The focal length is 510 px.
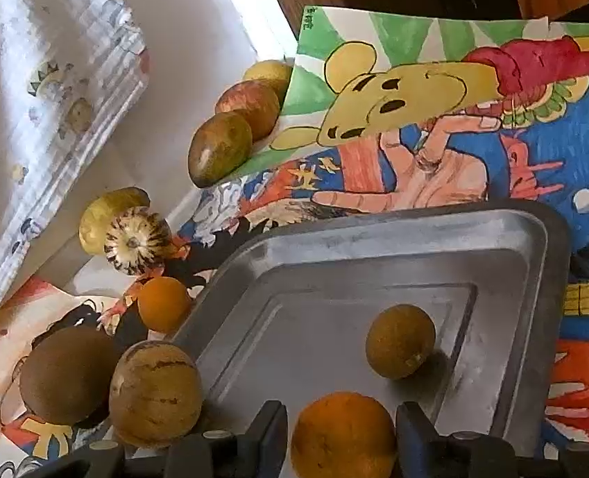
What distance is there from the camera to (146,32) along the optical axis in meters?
0.51

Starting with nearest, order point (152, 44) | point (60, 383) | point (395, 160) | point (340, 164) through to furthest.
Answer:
point (60, 383), point (395, 160), point (340, 164), point (152, 44)

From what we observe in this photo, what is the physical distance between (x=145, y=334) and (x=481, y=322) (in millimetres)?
215

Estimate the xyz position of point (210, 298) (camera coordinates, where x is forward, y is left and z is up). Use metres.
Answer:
(0.301, 0.049, -0.034)

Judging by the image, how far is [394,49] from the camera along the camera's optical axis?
497 millimetres

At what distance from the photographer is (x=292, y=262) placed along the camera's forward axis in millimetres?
307

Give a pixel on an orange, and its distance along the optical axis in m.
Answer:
(343, 445), 0.139 m

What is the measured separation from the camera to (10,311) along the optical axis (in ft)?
1.37

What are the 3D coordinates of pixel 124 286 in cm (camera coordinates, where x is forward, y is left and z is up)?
(40.0, 13.6, -3.6)

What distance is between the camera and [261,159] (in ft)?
1.57

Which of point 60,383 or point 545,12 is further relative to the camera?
point 545,12

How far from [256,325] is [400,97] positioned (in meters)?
0.27

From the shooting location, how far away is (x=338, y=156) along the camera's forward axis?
1.134 feet

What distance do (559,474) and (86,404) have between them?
0.840 feet

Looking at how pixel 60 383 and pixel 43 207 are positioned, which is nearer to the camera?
pixel 60 383

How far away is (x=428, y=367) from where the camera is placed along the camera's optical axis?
198mm

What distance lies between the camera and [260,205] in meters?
0.39

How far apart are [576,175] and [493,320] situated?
8.5 centimetres
